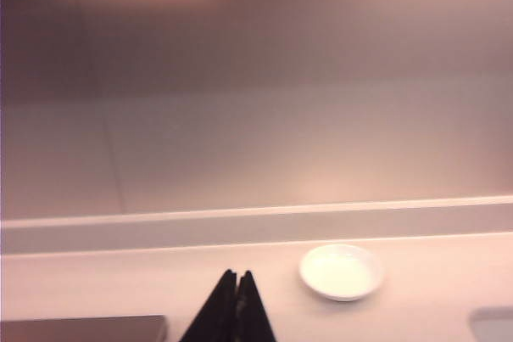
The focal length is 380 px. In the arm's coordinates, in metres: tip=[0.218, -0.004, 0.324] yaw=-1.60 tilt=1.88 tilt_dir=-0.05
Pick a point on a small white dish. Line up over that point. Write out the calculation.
Small white dish: pixel (341, 272)
Spot straight below the gripper: below the image
Offset right in the image ≈ 0.073 m
Offset up in the image ≈ 0.357 m
Image right, in the arm's axes = (cos(yaw), sin(yaw)) = (cos(-1.60), sin(-1.60)) = (-0.029, -1.000)
Image up, in the arm's axes = (-sin(yaw), cos(yaw)) = (1.000, -0.029)
Move = offset right × image right + offset up × image up = 0.073 × (-0.029, -1.000) + 0.357 × (1.000, -0.029) = (0.355, -0.083) m
New position = tip + move = (0.218, -0.004) + (0.355, -0.083) = (0.573, -0.087) m
Length of the move = √(0.355² + (-0.083)²) = 0.365 m
Lined up to begin with (within 0.02 m)? 0.365 ≥ 0.02, so no
